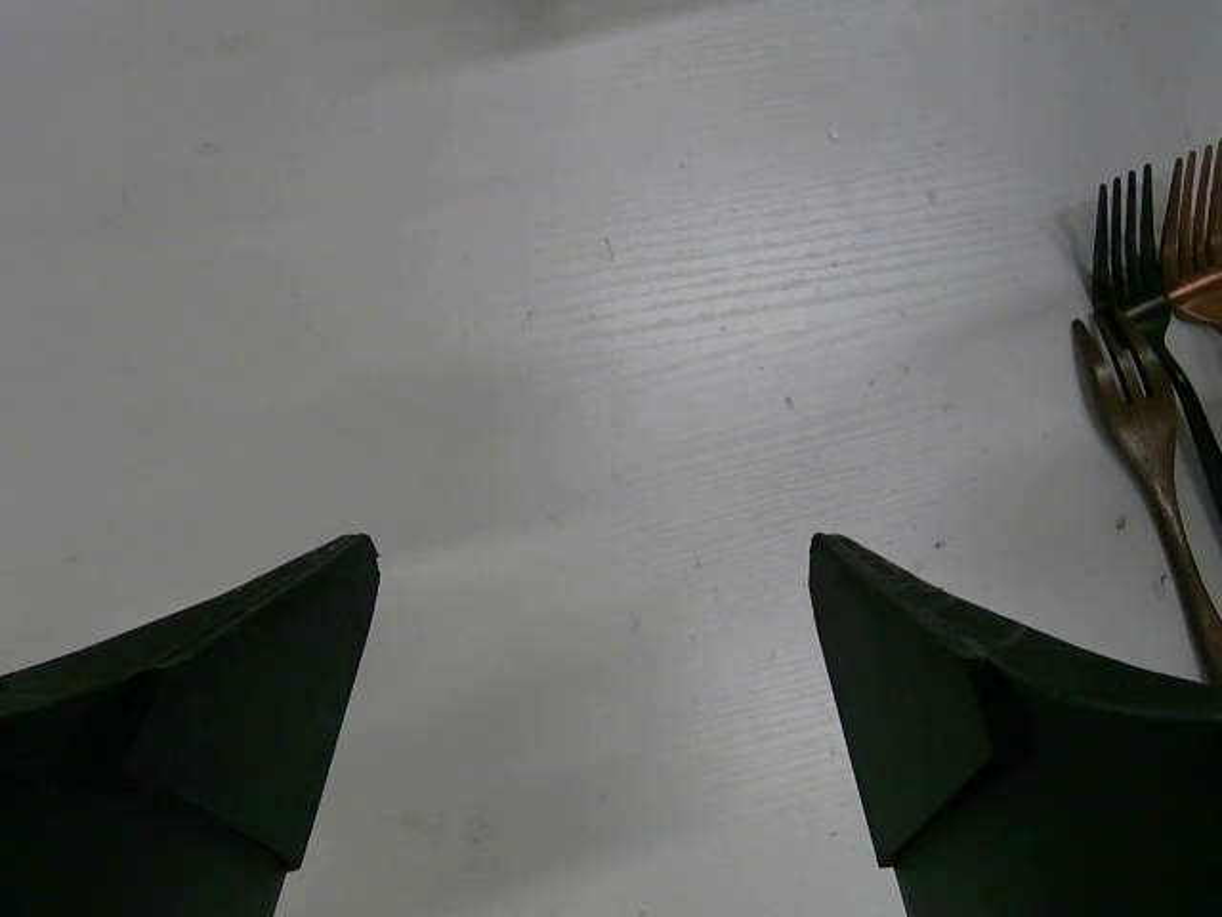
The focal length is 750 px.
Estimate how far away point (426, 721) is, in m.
0.246
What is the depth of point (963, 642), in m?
0.088
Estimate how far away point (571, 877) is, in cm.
25.1
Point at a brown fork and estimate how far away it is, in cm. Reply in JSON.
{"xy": [1194, 214], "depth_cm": 26.5}
